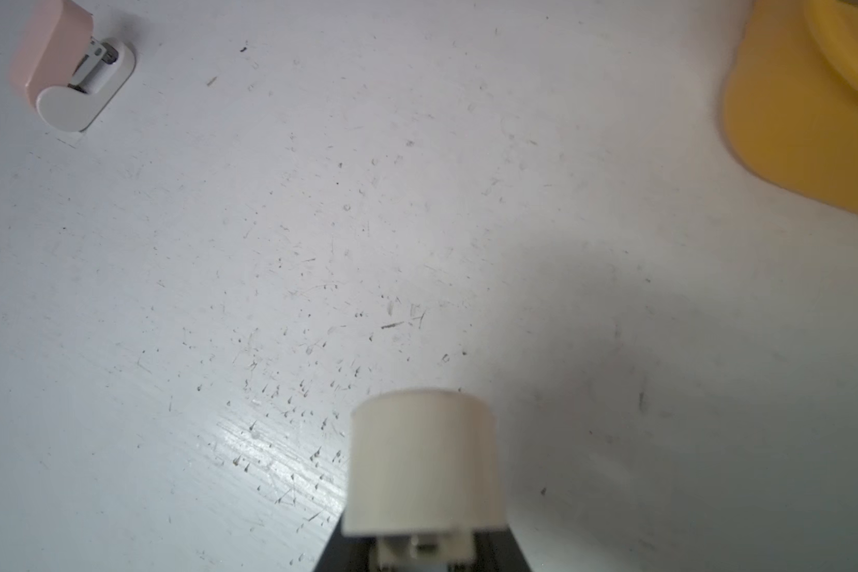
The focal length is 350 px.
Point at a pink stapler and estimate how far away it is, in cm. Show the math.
Pixel: (69, 72)
Edge pixels: (29, 103), (92, 27)
Span in pixels = √((92 - 29)² + (103 - 27)²) = 99 px
Actual span ≈ 5.6 cm
Depth = focal length · actual span / span in pixels = 350 · 5.6 / 99 = 19.8 cm
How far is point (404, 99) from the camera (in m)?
0.200
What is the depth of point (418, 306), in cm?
17.9
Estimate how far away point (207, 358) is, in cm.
19.0
